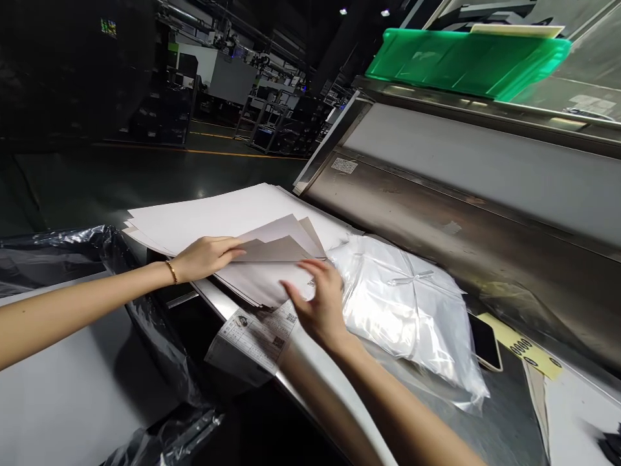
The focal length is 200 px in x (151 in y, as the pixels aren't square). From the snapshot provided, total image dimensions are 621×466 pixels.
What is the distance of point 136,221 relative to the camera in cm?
29.5

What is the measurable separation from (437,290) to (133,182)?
2146 millimetres

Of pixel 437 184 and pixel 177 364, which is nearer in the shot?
pixel 177 364

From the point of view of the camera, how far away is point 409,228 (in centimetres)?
70.1

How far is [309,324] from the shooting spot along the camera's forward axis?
243mm

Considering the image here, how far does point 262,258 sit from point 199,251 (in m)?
0.10

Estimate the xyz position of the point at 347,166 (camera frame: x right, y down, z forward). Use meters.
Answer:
(0.101, -0.265, 0.671)

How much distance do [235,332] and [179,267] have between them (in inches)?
5.87

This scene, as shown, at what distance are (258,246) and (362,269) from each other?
0.859ft

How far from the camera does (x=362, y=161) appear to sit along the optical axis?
0.65 meters

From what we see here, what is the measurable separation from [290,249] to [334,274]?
71mm

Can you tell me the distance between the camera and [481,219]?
0.65 m

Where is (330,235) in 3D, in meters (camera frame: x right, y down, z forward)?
(0.046, 0.007, 0.593)

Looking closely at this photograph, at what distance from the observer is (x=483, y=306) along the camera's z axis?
666mm

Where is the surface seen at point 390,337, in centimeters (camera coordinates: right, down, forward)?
(11.4, 21.4, 37.6)

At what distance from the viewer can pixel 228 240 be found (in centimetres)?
24.1

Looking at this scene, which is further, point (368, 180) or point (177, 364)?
point (368, 180)

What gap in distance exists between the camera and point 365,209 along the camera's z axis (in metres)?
0.72

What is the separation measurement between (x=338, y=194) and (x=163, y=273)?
2.073 ft

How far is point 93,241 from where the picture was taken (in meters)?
0.36
